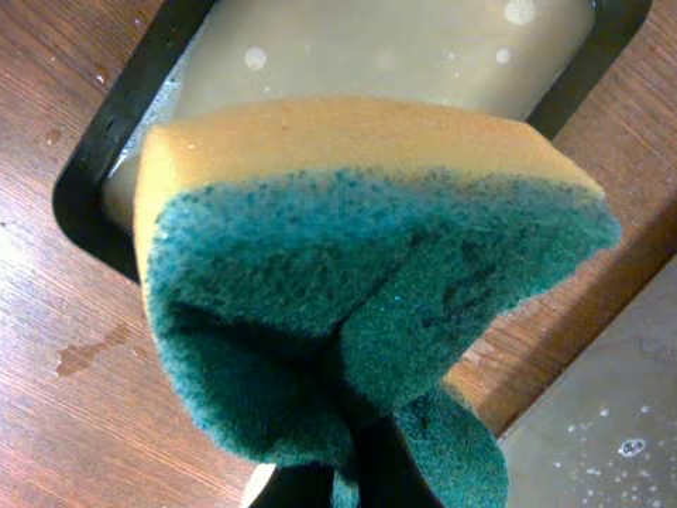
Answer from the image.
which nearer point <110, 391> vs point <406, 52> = Point <406, 52>.
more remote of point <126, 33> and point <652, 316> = Point <652, 316>.
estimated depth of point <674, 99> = 26.2 centimeters.
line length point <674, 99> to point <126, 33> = 31.4 centimeters.
